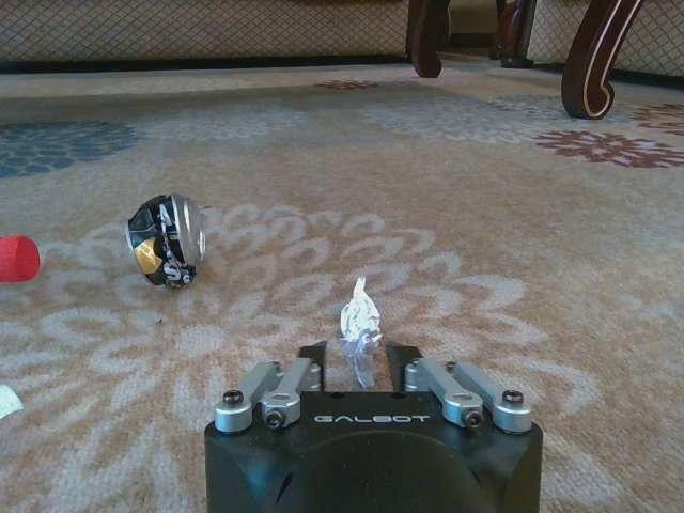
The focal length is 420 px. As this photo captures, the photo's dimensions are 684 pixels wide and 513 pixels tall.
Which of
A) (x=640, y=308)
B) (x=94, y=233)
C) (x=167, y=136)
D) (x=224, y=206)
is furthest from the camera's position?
(x=167, y=136)

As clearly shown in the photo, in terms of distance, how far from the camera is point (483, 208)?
1.450 ft

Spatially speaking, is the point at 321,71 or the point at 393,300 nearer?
the point at 393,300

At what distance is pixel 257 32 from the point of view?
65.33 inches

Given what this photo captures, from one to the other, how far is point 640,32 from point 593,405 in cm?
143.8

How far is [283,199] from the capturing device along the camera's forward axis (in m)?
0.464

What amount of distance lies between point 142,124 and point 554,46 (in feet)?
4.730

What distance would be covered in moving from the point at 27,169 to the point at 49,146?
120mm

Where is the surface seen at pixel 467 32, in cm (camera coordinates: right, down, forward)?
(79.1, -138.1, 251.6)

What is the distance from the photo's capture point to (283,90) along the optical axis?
1172 millimetres

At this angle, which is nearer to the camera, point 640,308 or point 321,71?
point 640,308

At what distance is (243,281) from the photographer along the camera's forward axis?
319 millimetres

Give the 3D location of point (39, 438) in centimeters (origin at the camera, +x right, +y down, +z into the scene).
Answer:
(-14.3, 8.6, 19.9)

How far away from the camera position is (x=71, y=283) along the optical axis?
0.316 metres

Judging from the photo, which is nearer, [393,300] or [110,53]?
[393,300]

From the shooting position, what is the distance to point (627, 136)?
715 millimetres

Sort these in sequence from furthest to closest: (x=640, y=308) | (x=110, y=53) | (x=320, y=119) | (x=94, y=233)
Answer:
(x=110, y=53)
(x=320, y=119)
(x=94, y=233)
(x=640, y=308)

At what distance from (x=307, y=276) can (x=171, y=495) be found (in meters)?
0.181

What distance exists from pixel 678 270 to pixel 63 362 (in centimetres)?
44.6

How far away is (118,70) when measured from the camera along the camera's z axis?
1.613 metres

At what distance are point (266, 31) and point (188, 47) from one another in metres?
0.313

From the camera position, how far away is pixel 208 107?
3.094 feet

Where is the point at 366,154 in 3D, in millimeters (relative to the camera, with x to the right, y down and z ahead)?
(43, -156, 616)
